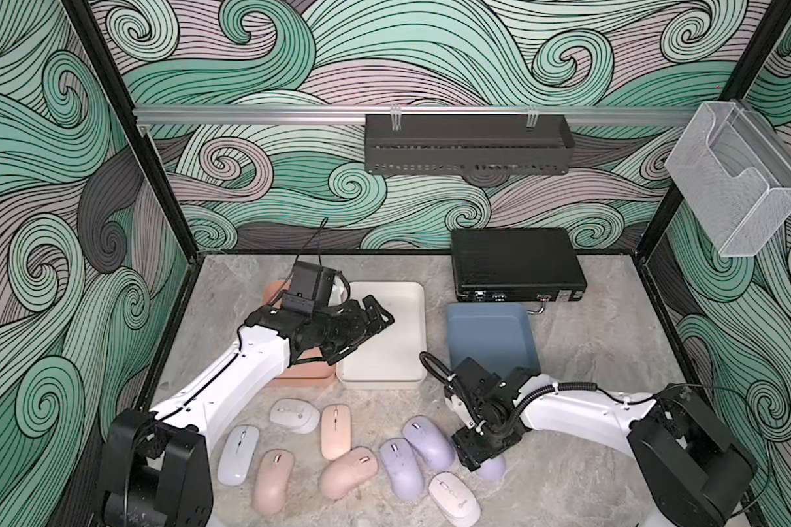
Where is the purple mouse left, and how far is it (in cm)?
(407, 479), 84.3 cm
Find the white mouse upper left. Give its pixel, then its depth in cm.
(298, 416), 91.4 cm
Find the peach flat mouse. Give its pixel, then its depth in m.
(335, 418), 0.920 m
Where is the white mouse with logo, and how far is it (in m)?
(451, 495), 0.821 m
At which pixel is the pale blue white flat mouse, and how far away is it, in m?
(233, 466), 0.871 m
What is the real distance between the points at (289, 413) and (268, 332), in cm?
36.9
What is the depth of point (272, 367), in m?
0.590
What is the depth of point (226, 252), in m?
1.276
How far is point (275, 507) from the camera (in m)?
0.828
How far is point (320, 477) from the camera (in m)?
0.862
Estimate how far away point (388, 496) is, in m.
0.848
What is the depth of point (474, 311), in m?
1.099
